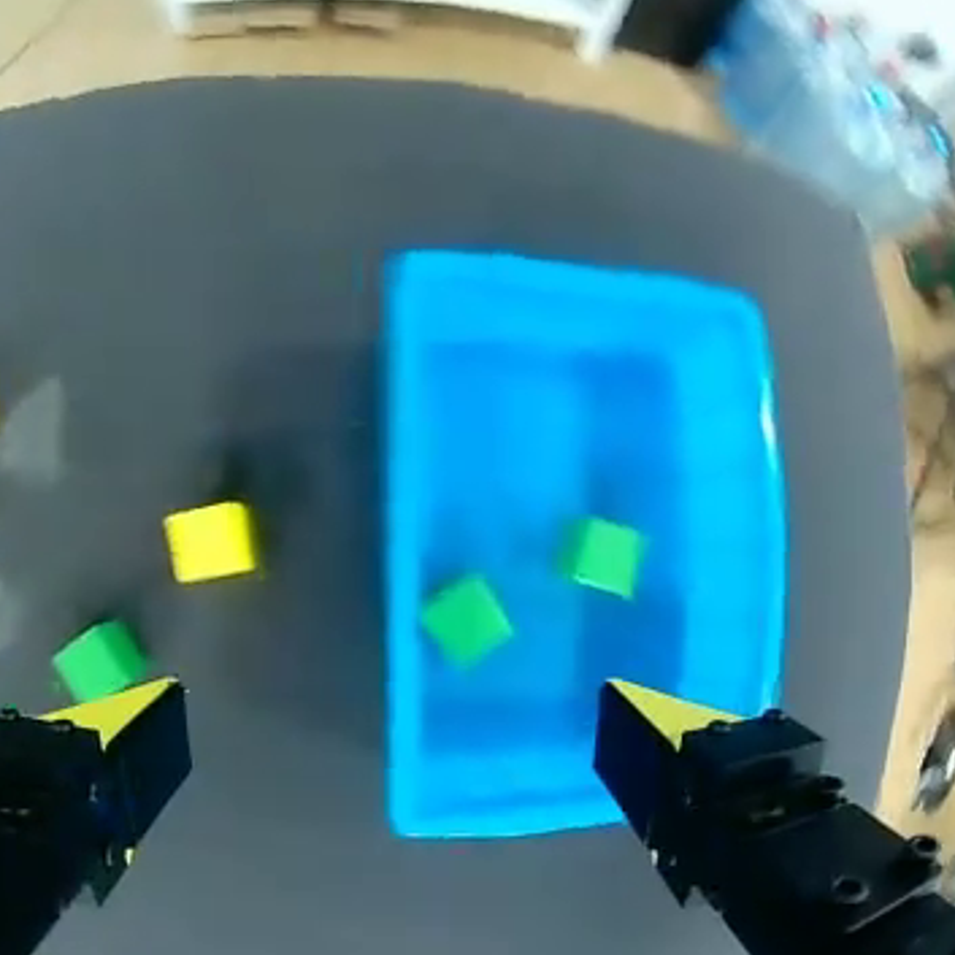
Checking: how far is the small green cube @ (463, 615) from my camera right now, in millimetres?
237 millimetres

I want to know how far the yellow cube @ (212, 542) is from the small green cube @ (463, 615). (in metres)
0.111 metres

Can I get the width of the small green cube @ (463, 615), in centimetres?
3.1 centimetres

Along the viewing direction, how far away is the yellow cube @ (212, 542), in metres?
0.234 metres

